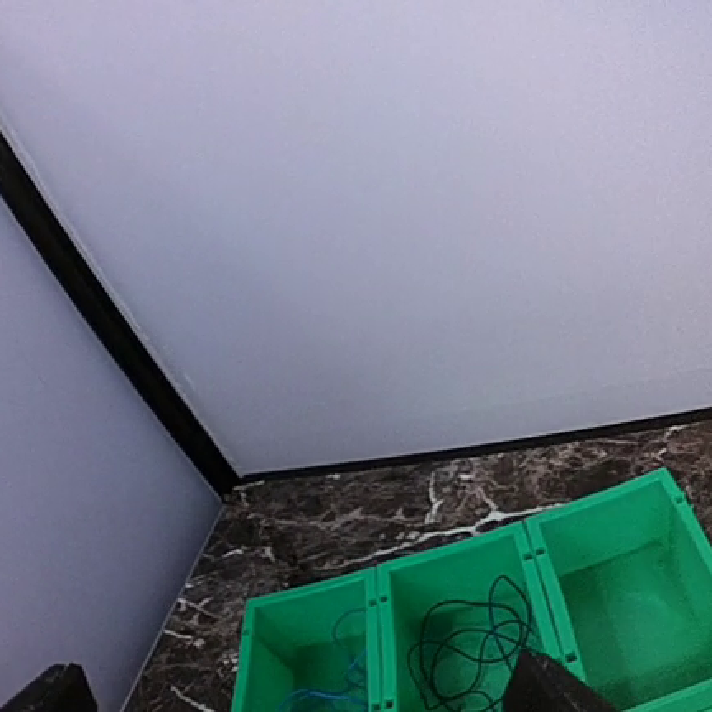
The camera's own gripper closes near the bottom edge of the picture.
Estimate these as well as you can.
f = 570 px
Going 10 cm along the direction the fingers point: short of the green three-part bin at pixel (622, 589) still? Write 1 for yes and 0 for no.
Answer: 1
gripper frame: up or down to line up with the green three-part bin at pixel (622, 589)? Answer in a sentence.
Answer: Shift down.
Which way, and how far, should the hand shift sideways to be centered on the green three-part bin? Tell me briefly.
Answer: 26.2 cm to the right or so.
